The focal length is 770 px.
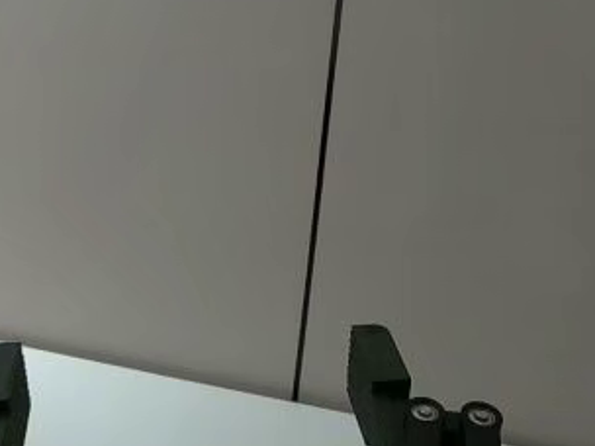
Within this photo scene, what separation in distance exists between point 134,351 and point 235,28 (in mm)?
270

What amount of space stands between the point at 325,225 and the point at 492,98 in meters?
0.134

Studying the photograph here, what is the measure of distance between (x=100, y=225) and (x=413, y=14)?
0.864ft

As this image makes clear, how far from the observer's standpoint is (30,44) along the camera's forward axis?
0.500 m

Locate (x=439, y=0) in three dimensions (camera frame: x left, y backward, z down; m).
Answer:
(-0.081, -0.458, -0.129)

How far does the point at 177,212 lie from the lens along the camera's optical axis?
0.543 m

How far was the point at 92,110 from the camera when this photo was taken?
516 mm

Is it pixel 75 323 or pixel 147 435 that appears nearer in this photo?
pixel 147 435

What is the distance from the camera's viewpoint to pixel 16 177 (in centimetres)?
54.7

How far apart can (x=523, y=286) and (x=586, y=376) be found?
0.255ft

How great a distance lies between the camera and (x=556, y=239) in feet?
1.681

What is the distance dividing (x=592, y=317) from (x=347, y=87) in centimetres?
21.6

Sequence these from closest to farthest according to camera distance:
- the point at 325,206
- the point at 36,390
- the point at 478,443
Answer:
the point at 478,443 < the point at 325,206 < the point at 36,390

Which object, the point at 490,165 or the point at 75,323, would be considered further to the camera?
the point at 75,323

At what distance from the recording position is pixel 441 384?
0.575 m

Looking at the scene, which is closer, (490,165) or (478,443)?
(478,443)

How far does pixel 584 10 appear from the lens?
17.68 inches

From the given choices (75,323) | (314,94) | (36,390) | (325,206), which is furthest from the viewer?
(75,323)

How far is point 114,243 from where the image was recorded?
1.841 ft

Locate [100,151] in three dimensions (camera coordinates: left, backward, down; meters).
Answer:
(0.138, -0.529, -0.050)

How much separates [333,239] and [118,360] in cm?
20.6

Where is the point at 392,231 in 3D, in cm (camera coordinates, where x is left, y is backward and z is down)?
(-6.0, -52.7, 0.5)

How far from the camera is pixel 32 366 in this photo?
58.3cm
